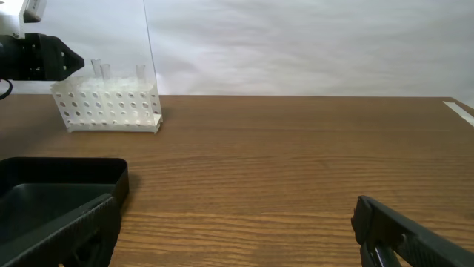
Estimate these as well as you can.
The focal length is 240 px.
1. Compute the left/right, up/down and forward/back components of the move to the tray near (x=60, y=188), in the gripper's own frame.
left 10.1 inches / down 6.2 inches / forward 7.5 inches
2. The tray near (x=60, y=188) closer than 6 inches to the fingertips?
no
